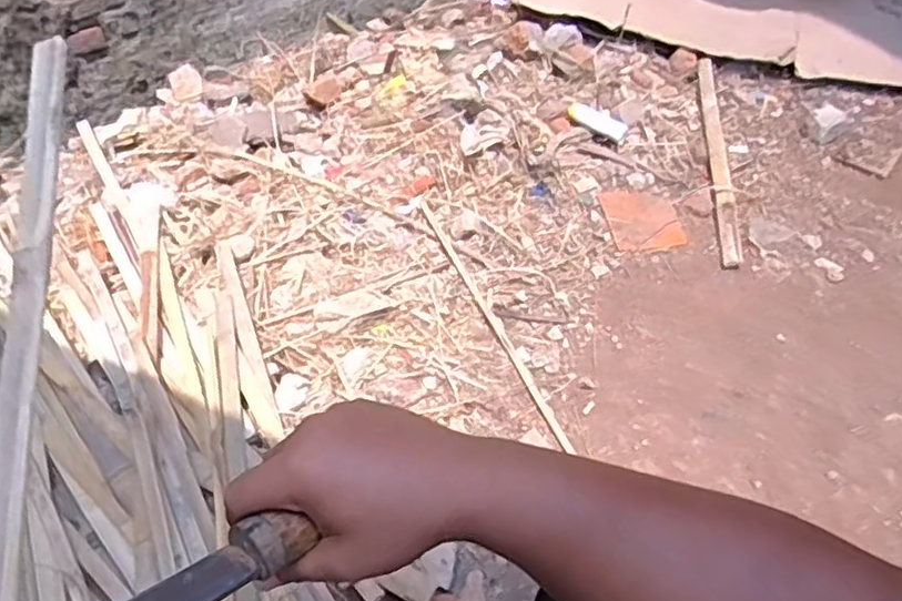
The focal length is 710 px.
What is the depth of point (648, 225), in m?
1.256
